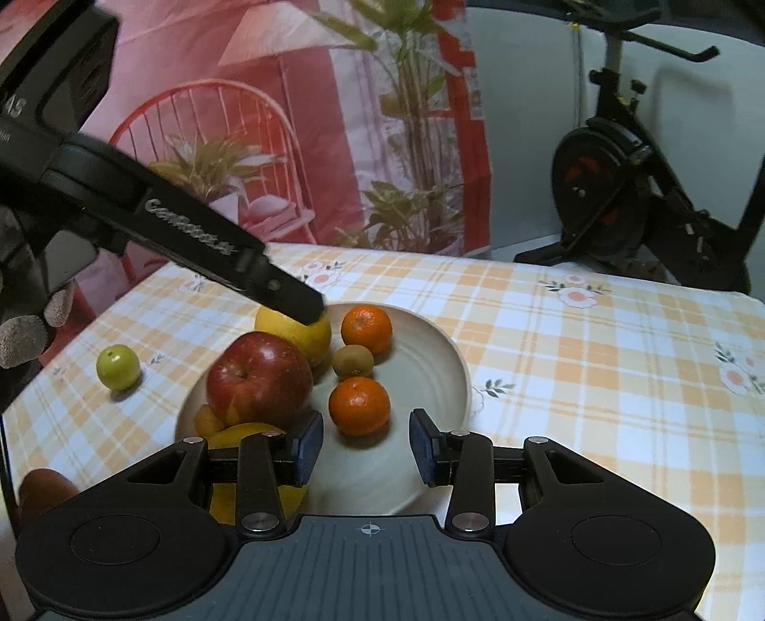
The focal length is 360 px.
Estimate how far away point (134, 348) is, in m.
0.36
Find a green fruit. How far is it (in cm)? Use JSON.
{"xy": [118, 367], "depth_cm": 28.2}
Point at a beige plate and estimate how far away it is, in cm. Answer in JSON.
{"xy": [445, 373], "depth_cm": 22.9}
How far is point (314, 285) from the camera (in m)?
0.39
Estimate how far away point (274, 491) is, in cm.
6.9
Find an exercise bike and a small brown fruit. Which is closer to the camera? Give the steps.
Exercise bike: pixel (646, 191), depth ≈ 74.9 cm
Small brown fruit: pixel (353, 361), depth ≈ 24.0 cm
Depths: 24.0 < 74.9
Answer: small brown fruit
